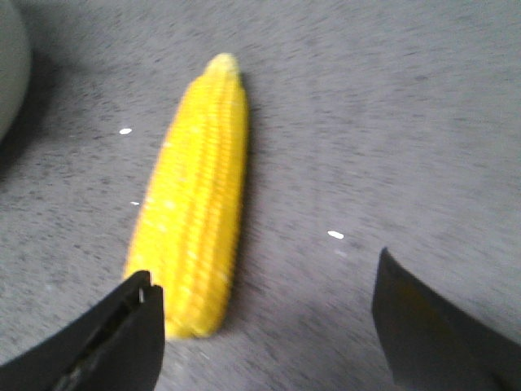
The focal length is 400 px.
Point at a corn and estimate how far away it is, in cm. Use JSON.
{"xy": [187, 227], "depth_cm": 19.9}
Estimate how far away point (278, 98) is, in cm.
29.3
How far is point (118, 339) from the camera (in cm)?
8.7
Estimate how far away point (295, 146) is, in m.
0.270
